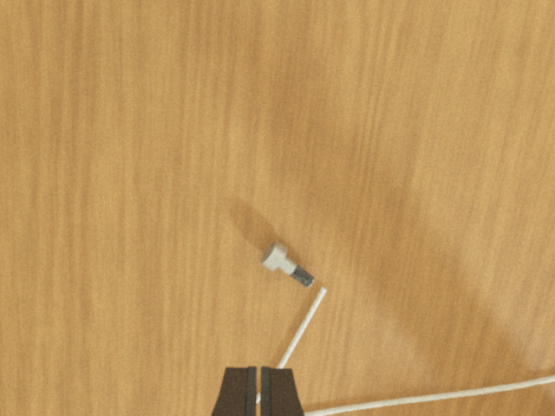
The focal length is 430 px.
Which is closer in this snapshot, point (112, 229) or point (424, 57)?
point (424, 57)

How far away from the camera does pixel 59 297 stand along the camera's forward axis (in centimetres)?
24.4

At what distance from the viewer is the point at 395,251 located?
0.238 metres

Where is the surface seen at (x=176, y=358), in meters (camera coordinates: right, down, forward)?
(-0.061, 0.091, 0.254)

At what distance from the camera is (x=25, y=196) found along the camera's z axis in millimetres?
229

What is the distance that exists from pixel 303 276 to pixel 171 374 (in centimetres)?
10.5

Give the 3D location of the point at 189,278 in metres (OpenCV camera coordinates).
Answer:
(-0.050, 0.040, 0.242)

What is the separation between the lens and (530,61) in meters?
0.215

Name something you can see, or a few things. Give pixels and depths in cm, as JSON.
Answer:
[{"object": "bolt", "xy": [285, 263], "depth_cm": 22.8}]

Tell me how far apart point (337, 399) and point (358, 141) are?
156mm

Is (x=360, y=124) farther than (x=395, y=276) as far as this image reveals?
No

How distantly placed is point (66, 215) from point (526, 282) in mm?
258

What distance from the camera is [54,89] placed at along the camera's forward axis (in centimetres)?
21.6

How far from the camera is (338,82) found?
216 mm

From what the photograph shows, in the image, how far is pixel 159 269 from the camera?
0.789ft

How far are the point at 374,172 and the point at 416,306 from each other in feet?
0.269

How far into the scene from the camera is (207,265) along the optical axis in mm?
240
